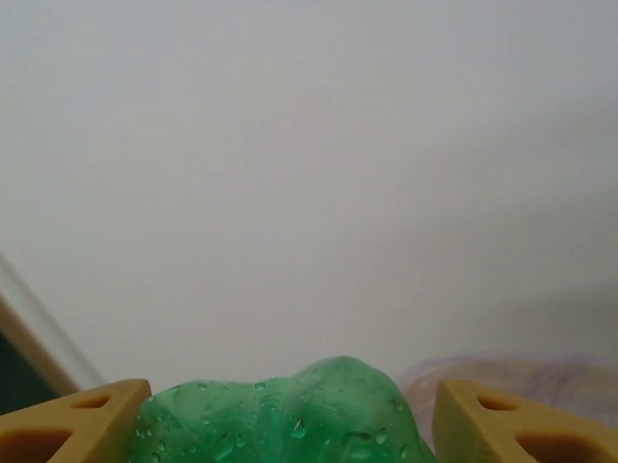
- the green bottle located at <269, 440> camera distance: 75 mm
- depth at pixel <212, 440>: 74 mm
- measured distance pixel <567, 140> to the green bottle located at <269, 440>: 373 mm
